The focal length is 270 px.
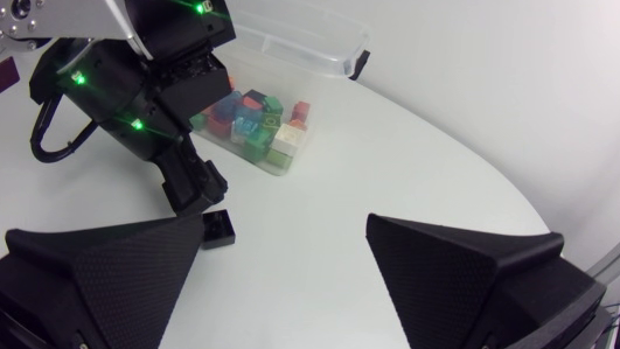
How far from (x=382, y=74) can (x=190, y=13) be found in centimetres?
51.5

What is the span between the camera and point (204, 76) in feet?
0.57

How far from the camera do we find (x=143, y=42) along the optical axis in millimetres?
126

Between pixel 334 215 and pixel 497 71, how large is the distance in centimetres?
46.3

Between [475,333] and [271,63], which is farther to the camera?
[271,63]

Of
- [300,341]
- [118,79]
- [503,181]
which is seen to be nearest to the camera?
[118,79]

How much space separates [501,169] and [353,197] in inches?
18.63

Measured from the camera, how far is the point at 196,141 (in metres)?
0.34

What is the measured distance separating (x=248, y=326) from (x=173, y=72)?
0.727 ft

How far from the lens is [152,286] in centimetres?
6.1

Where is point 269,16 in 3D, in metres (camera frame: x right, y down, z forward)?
(-0.058, -0.235, 0.343)

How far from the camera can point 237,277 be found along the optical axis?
0.781ft

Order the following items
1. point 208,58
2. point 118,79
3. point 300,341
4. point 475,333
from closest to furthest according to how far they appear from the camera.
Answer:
point 475,333 → point 118,79 → point 208,58 → point 300,341

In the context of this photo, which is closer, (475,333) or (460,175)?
(475,333)

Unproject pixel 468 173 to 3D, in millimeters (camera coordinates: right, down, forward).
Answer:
(323, 4, 471)

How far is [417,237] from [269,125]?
233 mm

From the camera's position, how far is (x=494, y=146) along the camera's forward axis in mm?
524

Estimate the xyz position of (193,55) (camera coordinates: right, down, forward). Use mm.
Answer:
(-82, -83, 161)

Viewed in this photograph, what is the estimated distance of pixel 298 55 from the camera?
0.634 ft

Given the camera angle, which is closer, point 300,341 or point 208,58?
point 208,58

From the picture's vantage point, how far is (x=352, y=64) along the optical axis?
0.22 m

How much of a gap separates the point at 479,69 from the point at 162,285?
0.61 metres

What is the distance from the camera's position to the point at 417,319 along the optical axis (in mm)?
67
